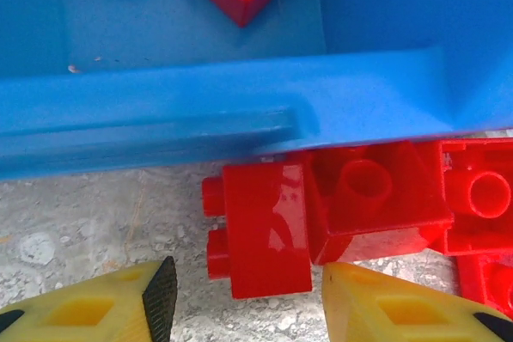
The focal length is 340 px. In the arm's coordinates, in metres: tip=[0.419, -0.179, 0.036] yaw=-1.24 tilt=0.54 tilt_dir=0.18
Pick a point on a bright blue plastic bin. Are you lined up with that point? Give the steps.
Bright blue plastic bin: at (386, 44)
Going straight down, the gripper lands at: (246, 279)
Offset right in the picture: about 0.030 m
Offset up in the picture: about 0.057 m
Picture right, in the arm's axes = (cos(yaw), sin(yaw)) = (cos(-1.24), sin(-1.24)) = (0.325, -0.946)
Picture up, in the arm's axes = (-sin(yaw), cos(yaw)) = (0.946, 0.325)
Move = offset right * picture right + offset up * picture up = 0.030 * (0.325, -0.946) + 0.057 * (0.946, 0.325) = (0.064, -0.010) m
Goal = tip + move = (0.419, -0.179) + (0.064, -0.010) = (0.483, -0.189) m
Length of the move = sqrt(0.064^2 + (-0.010)^2) = 0.065 m
Lined up (within 0.02 m)? 0.065 >= 0.02, so no
